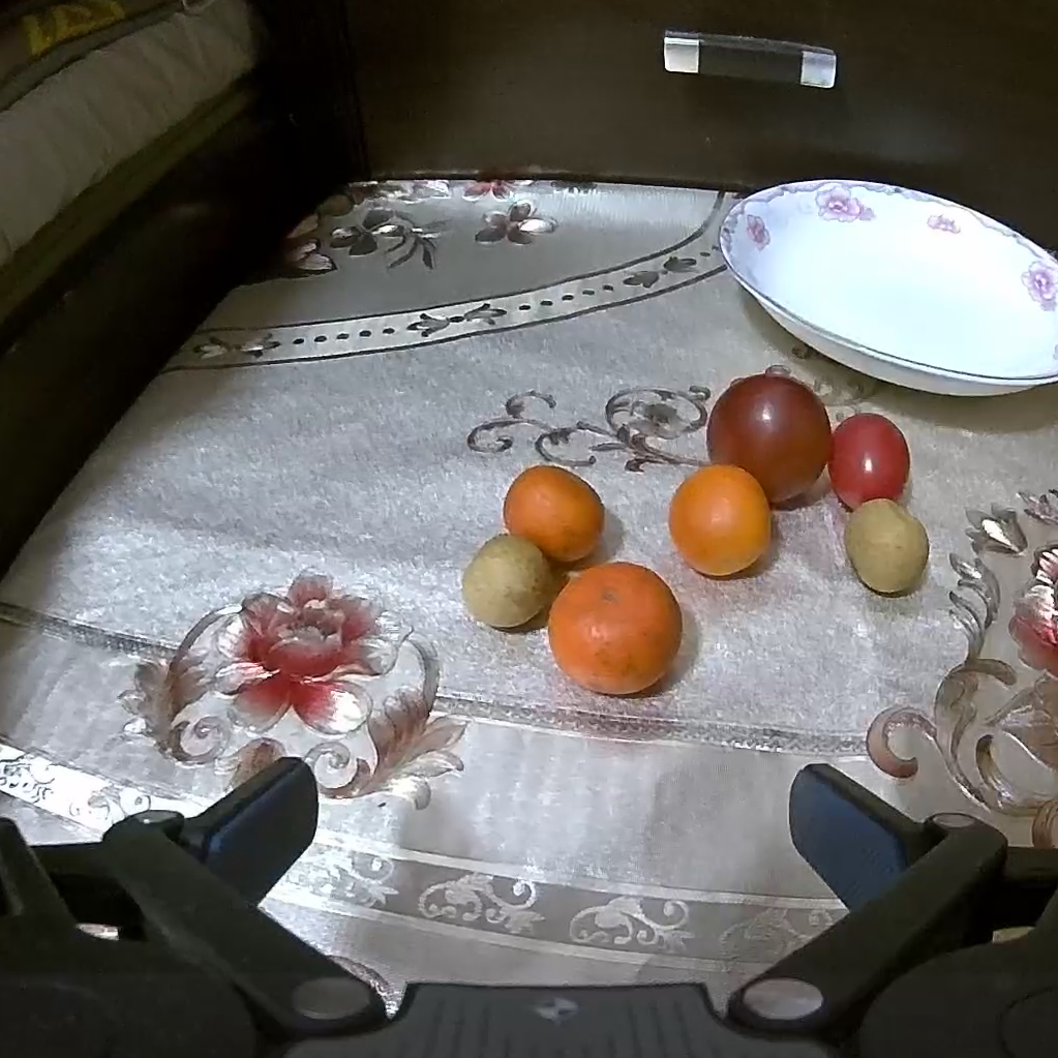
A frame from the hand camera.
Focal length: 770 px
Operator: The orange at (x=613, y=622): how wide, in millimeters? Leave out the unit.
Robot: 35
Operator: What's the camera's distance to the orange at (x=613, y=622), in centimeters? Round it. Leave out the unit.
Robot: 19
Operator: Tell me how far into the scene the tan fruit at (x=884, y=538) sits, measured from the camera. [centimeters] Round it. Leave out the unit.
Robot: 22
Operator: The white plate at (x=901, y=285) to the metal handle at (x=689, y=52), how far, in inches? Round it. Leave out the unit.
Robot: 6
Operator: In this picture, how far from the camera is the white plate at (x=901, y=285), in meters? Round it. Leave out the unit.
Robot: 0.33
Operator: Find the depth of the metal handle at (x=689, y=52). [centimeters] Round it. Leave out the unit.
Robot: 32
